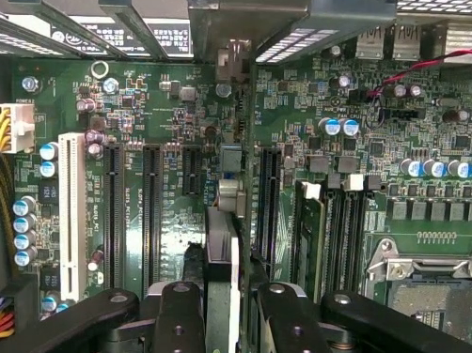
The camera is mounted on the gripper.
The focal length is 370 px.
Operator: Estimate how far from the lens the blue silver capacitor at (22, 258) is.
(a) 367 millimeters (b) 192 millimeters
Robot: (b) 192 millimeters
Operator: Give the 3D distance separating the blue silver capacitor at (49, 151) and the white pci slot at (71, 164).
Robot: 15 millimeters
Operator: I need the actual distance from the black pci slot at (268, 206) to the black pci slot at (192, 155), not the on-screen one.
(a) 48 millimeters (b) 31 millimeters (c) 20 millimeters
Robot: (a) 48 millimeters
